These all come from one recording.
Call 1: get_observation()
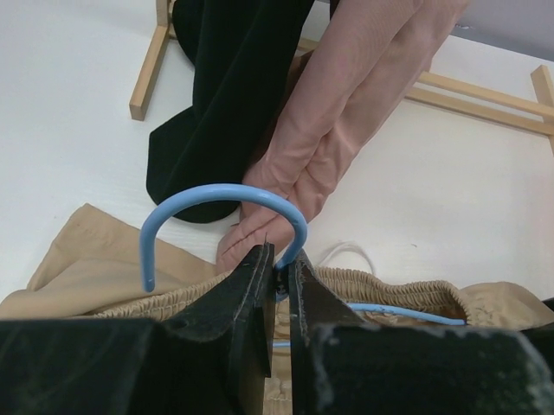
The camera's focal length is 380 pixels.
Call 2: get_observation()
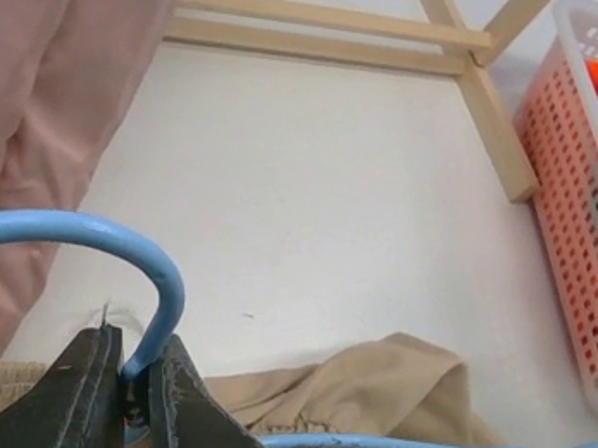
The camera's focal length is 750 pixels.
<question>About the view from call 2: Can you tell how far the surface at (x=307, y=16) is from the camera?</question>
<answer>57.9 cm.</answer>
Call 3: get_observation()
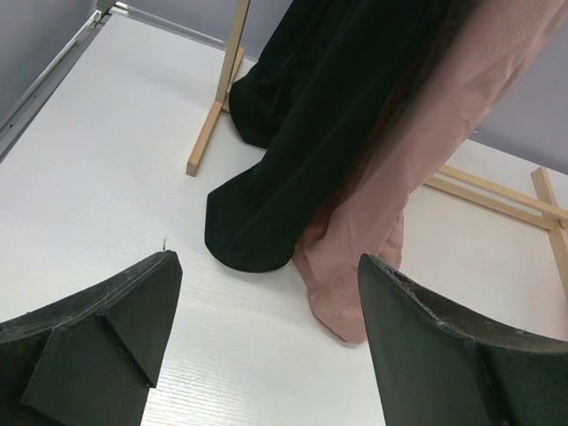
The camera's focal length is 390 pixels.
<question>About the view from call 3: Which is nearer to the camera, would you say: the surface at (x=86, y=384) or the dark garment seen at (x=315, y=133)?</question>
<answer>Pretty sure it's the surface at (x=86, y=384).</answer>
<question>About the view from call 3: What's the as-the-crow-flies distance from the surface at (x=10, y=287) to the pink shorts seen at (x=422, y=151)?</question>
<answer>About 37.3 cm, straight-line.</answer>
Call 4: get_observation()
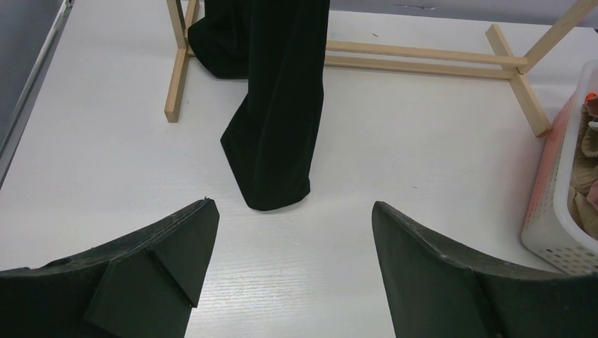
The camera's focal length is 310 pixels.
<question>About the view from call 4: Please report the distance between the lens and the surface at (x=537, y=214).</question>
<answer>I'd say 39.4 cm.</answer>
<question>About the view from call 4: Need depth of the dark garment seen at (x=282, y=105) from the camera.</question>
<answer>25.6 cm.</answer>
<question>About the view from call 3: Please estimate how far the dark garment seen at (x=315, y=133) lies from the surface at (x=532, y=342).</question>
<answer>I'd say 26.2 cm.</answer>
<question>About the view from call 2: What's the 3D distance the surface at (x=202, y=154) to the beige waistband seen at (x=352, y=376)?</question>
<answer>Just about 20.4 cm.</answer>
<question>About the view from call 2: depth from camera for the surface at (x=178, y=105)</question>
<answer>Roughly 52.1 cm from the viewpoint.</answer>
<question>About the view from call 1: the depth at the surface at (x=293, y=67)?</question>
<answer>That's 22.7 cm.</answer>
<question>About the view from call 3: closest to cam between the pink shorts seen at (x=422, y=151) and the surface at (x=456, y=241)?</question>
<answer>Should be the pink shorts seen at (x=422, y=151).</answer>
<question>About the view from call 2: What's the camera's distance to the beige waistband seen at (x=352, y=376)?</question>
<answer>Estimated at 37.0 cm.</answer>
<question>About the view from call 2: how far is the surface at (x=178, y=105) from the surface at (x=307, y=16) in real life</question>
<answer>12.9 cm or so.</answer>
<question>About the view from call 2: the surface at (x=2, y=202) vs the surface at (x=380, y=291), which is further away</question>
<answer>Looks like the surface at (x=380, y=291).</answer>
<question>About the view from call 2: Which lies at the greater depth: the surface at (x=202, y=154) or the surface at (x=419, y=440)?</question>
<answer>The surface at (x=202, y=154) sits farther back.</answer>
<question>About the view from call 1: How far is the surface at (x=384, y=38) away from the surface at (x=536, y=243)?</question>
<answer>~42.2 cm</answer>
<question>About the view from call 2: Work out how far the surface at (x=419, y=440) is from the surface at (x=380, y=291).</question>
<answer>That's roughly 13.0 cm.</answer>
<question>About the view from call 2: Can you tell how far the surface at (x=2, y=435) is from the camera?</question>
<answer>About 8.4 cm from the camera.</answer>
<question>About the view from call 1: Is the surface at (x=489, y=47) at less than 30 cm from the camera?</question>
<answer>nope</answer>
